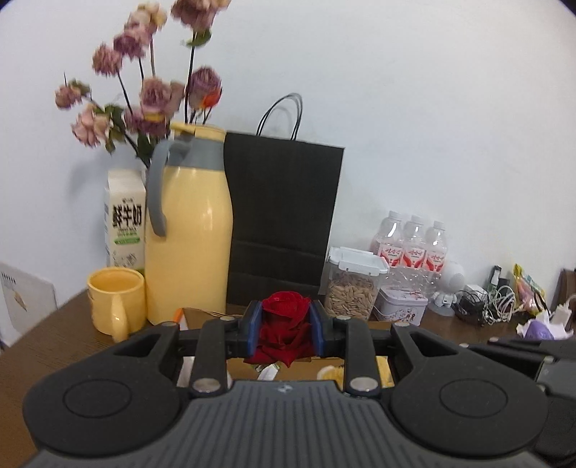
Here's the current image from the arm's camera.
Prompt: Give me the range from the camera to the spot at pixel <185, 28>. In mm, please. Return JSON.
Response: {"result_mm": 482}

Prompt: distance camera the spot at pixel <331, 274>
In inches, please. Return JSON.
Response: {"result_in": 19.7}

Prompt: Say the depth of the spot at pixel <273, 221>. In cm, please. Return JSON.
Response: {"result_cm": 49.3}

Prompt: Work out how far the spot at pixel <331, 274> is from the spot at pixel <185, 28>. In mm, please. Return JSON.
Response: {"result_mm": 686}

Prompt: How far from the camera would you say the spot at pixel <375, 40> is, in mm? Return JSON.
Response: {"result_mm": 500}

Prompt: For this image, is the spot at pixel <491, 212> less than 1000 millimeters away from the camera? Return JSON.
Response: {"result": true}

